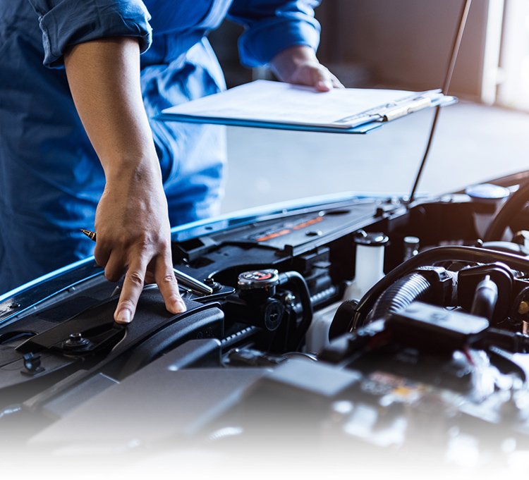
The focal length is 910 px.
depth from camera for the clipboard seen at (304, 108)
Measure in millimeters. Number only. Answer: 1109
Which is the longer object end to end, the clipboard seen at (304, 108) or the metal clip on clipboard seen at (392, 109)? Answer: clipboard
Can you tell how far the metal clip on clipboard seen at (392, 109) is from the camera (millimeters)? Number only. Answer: 1036
